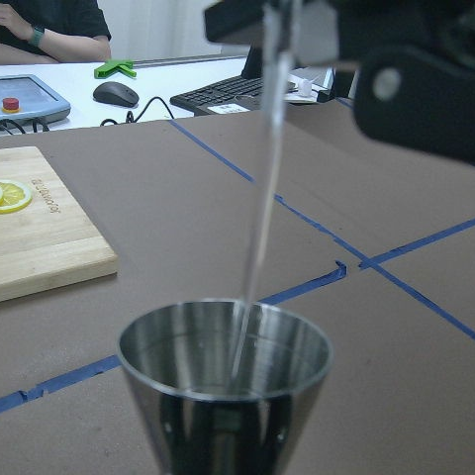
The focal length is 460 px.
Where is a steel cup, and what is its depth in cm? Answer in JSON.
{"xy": [211, 425], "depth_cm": 11.2}
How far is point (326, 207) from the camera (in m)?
0.55
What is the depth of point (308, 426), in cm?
29.7
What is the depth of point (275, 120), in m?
0.14
